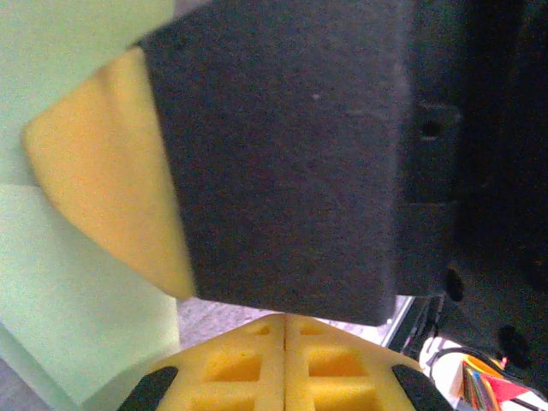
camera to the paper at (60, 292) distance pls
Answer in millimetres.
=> The camera is separated from the paper at (60, 292) by 73 millimetres.
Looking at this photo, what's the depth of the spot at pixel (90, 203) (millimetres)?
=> In camera coordinates, the spot at pixel (90, 203) has a depth of 53 millimetres.
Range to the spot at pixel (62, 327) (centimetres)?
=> In camera coordinates, the spot at pixel (62, 327) has a depth of 7.5 centimetres.
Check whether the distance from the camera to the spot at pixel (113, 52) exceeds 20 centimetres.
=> nope
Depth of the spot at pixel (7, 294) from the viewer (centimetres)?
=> The range from the camera to the spot at pixel (7, 294) is 6.6 centimetres.
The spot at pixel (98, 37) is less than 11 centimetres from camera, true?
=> yep
